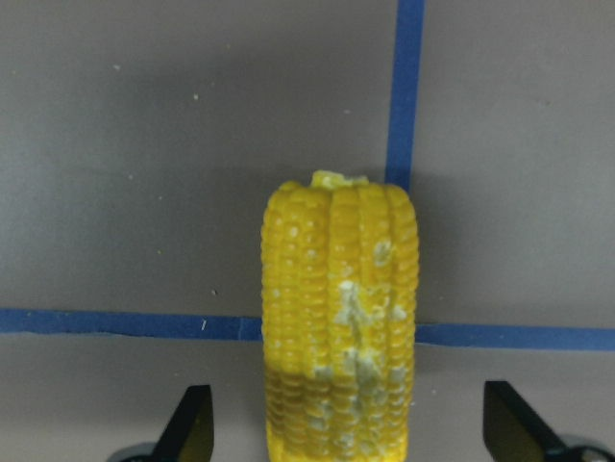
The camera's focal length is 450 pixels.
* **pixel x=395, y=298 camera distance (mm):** 131
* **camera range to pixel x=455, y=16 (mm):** 164
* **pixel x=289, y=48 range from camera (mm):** 163
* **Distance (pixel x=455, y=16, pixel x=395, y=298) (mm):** 108
